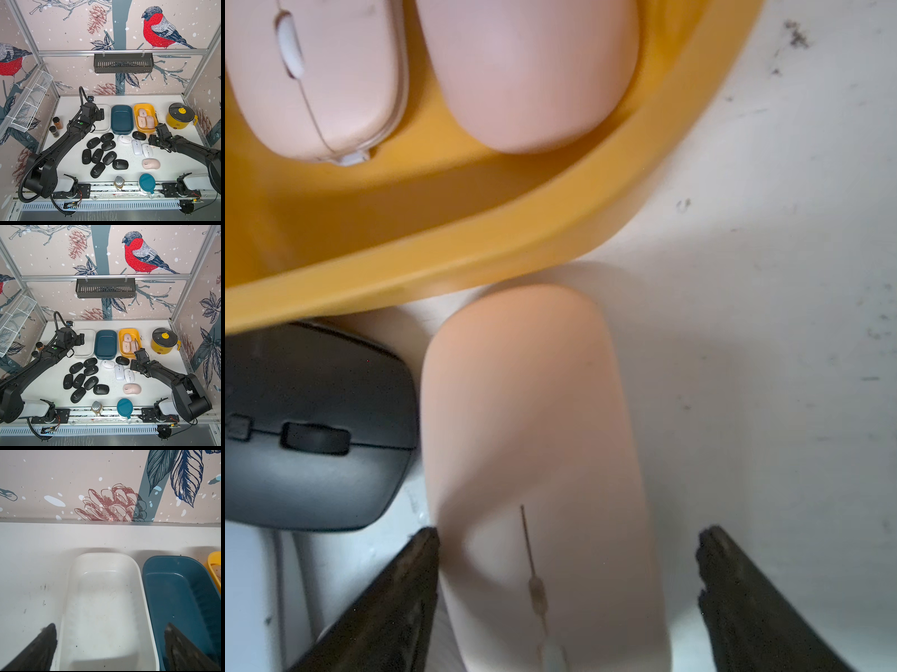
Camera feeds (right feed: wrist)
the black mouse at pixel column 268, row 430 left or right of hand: left
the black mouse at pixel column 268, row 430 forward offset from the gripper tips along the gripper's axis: 1.6 centimeters
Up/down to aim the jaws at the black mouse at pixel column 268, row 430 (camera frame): up
